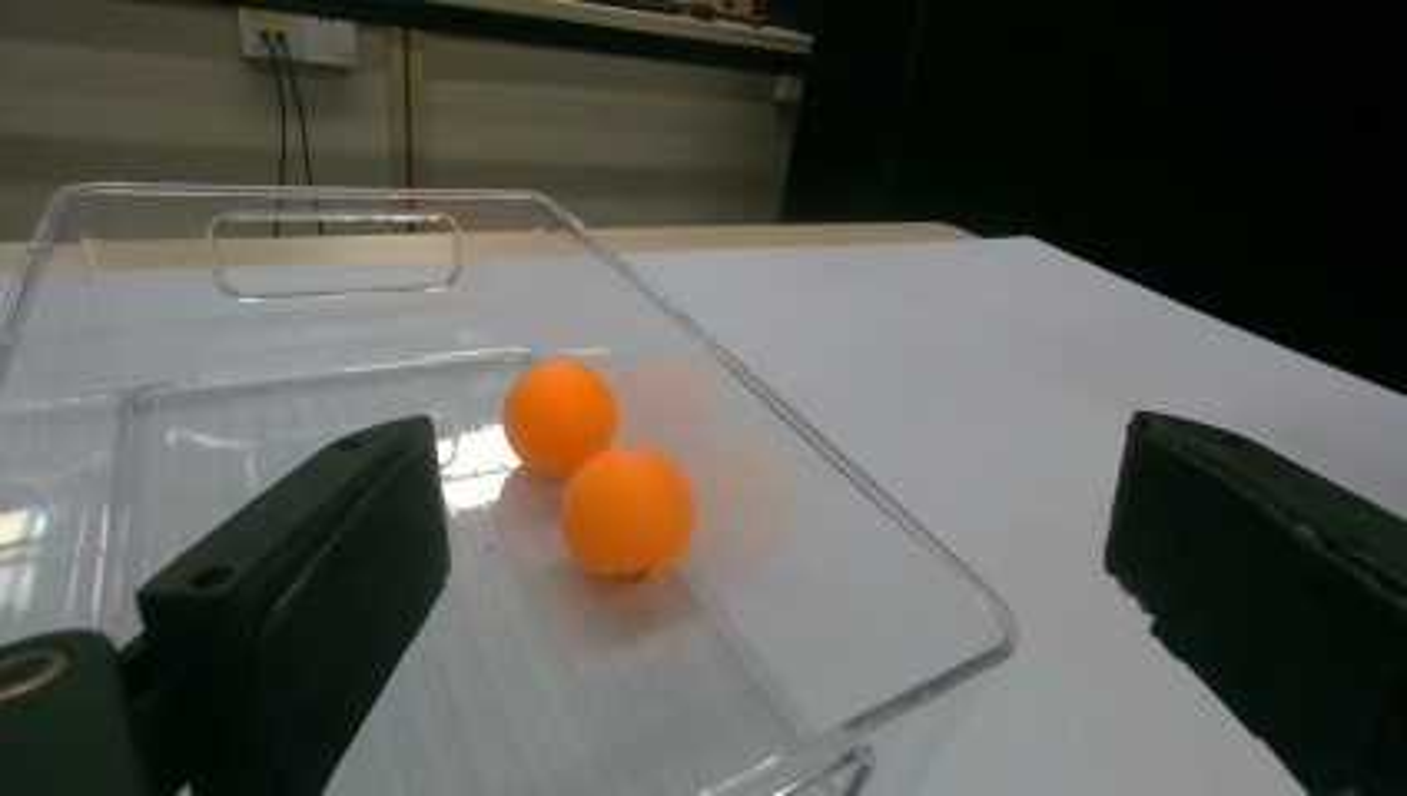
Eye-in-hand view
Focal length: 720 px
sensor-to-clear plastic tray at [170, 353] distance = 28.2 centimeters
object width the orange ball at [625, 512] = 3.8 centimeters
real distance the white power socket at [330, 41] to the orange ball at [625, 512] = 133.3 centimeters
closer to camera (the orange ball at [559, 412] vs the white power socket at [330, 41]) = the orange ball
